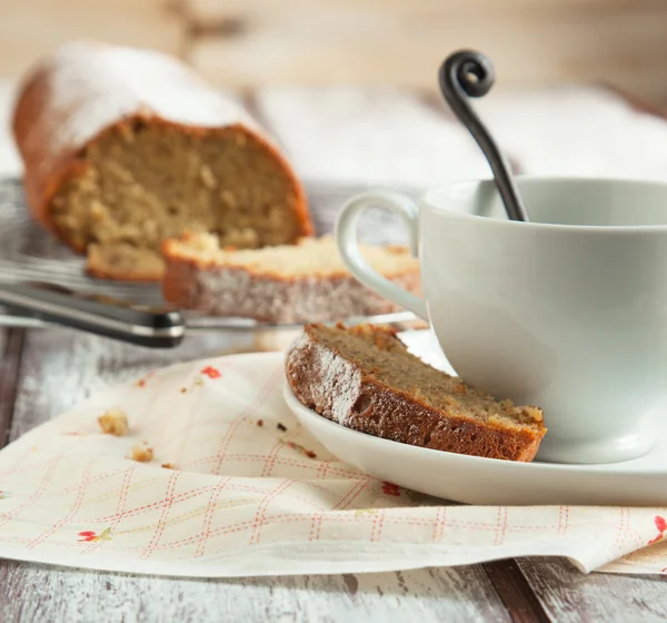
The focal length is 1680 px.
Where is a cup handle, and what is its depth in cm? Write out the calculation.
Position in the image: (358, 258)
Endpoints: (362, 194), (420, 317)
Span in pixels = √((420 − 362)² + (317 − 194)²) = 136 px
Actual span ≈ 3.3 cm
Distance from the camera = focal length × actual span / span in pixels = 1680 × 3.3 / 136 = 40.8 cm
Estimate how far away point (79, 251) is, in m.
0.556
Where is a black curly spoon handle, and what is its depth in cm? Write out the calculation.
Position in the image: (457, 95)
Endpoints: (455, 52), (517, 219)
Span in pixels = √((517 − 455)² + (219 − 52)²) = 178 px
Actual span ≈ 4.2 cm
Distance from the camera = focal length × actual span / span in pixels = 1680 × 4.2 / 178 = 39.6 cm
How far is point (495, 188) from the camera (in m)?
0.402
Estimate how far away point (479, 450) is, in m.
0.361
